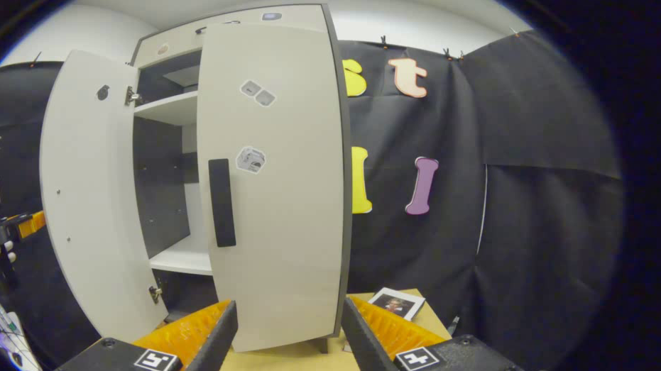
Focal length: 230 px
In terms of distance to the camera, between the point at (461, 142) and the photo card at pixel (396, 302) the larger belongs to the point at (461, 142).
